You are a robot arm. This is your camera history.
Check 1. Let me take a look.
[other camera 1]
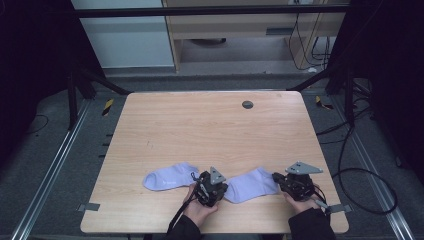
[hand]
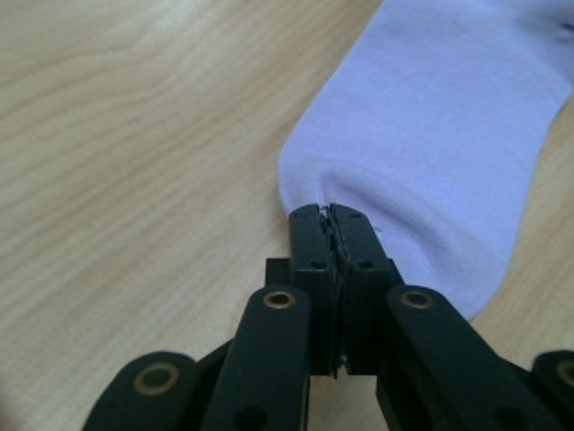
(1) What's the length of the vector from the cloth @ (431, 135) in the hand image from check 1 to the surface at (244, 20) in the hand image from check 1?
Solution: 0.097 m
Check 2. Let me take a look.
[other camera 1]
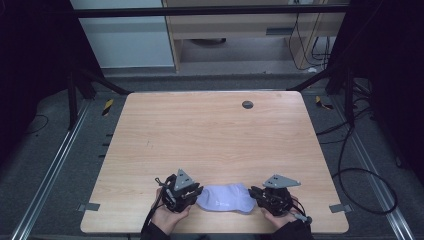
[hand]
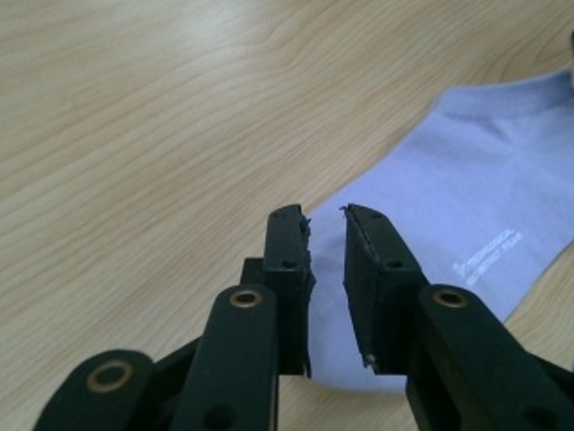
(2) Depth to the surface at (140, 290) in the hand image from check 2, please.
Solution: 0.154 m
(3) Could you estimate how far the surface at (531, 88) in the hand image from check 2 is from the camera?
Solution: 0.202 m
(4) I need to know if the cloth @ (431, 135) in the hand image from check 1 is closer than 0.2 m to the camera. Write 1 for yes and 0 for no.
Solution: 1
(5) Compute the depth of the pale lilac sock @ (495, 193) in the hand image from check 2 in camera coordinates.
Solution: 0.181 m
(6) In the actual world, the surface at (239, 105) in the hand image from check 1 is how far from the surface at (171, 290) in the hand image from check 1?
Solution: 0.075 m
